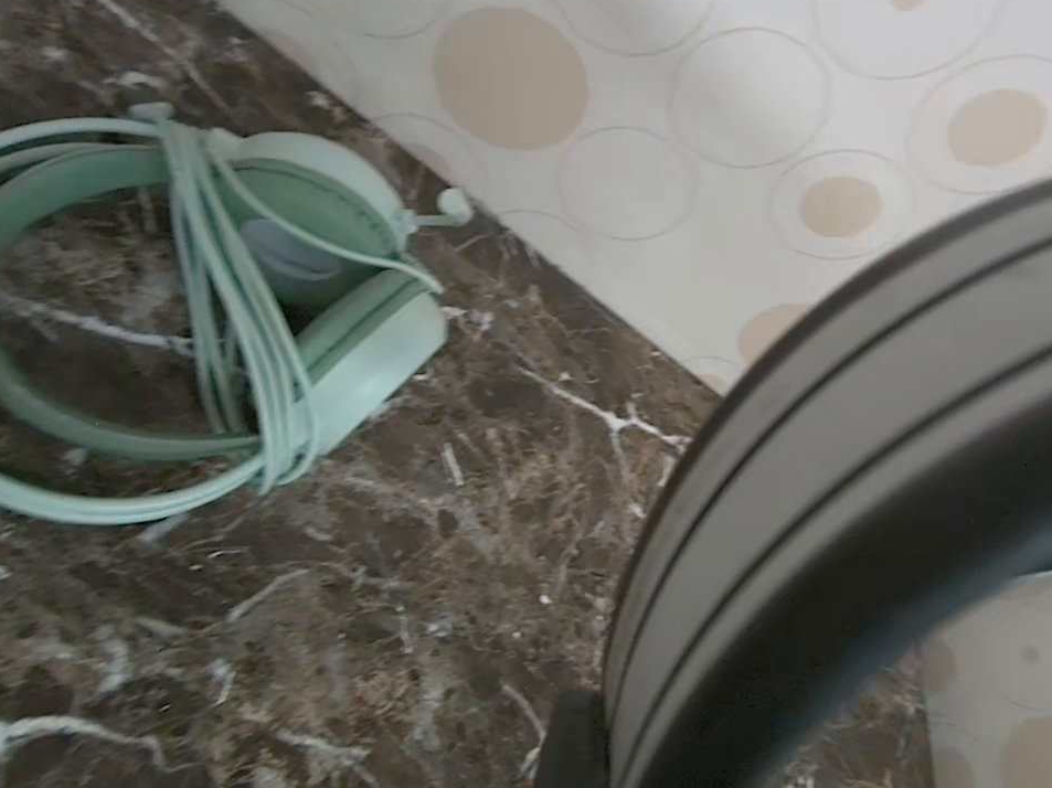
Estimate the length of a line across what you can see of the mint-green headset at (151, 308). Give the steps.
Actual size: about 16.9 cm
Edge pixels: (106, 523), (189, 127)
Apparent size = sqrt((189 - 106)^2 + (523 - 127)^2) = 405 px
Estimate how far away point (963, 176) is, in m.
0.508
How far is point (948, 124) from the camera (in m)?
0.479
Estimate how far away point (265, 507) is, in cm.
38.2
